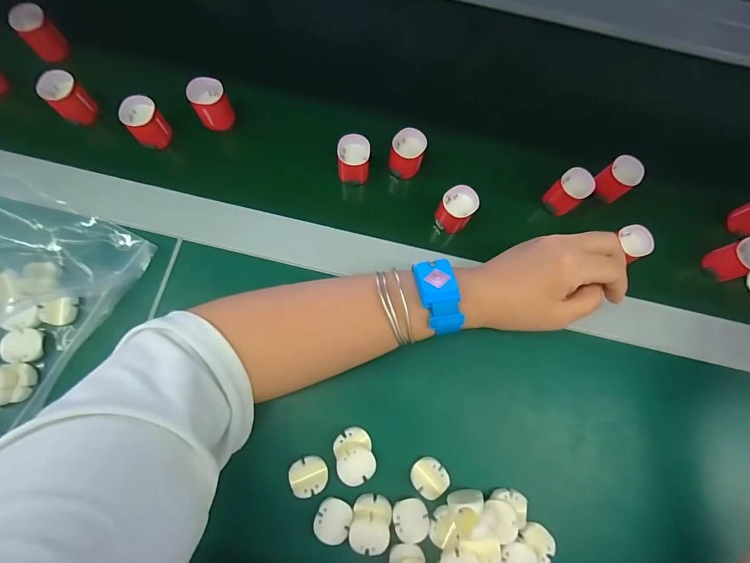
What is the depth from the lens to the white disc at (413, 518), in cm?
27.7
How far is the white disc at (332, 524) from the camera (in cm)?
27.1
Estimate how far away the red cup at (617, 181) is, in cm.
35.5
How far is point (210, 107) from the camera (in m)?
0.331
